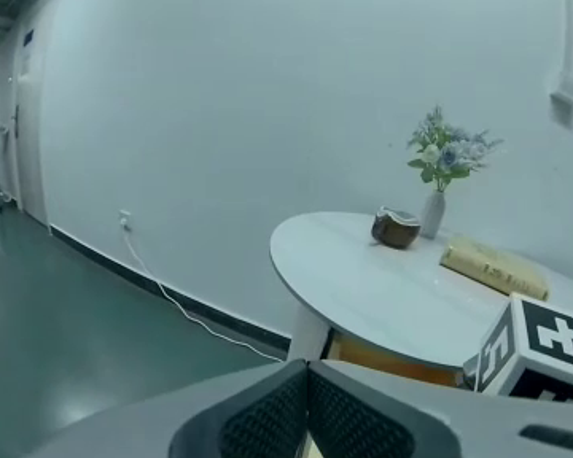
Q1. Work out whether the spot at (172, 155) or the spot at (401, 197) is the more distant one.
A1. The spot at (172, 155).

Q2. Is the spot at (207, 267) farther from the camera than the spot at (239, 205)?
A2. Yes.

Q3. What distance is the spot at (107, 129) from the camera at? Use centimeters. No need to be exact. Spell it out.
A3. One hundred nine centimetres.

